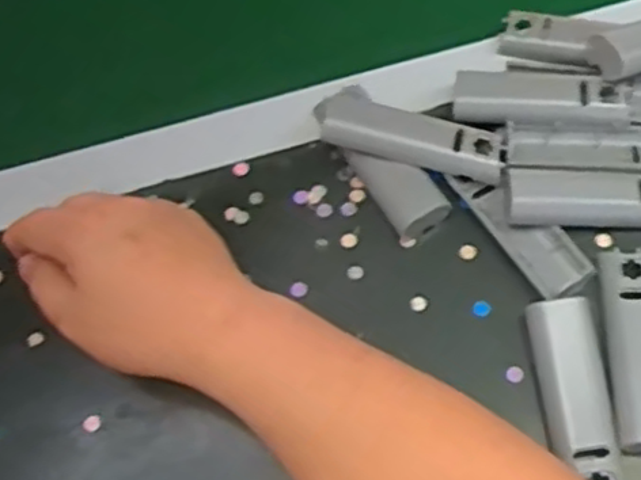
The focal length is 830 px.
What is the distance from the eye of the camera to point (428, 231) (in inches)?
18.38

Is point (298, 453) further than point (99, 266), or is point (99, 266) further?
point (99, 266)

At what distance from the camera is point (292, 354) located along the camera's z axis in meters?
0.39

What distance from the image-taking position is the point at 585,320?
416 millimetres

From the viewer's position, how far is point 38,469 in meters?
0.45

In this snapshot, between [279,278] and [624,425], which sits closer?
[624,425]

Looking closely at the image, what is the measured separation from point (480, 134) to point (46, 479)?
284 mm

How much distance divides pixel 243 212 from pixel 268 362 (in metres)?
0.12

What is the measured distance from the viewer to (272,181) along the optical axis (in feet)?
1.62

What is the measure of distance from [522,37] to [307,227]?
18.2cm

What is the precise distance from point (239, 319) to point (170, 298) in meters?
0.03

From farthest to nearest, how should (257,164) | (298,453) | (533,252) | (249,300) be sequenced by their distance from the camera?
1. (257,164)
2. (533,252)
3. (249,300)
4. (298,453)

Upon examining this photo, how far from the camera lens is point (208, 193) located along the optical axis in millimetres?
498

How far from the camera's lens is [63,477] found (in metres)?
0.44

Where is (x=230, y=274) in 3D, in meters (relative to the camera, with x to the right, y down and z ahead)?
(-0.042, 0.016, 0.411)

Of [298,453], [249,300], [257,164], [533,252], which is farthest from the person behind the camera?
[257,164]

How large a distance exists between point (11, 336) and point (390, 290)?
0.665ft

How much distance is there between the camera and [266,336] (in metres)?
0.40

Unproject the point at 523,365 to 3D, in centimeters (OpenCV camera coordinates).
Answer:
(10.6, 6.5, 43.2)

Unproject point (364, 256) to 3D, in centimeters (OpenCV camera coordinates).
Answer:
(2.5, 0.9, 46.9)

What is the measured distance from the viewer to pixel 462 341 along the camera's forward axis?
443 millimetres

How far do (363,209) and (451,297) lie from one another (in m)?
0.07

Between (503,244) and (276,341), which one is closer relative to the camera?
(276,341)
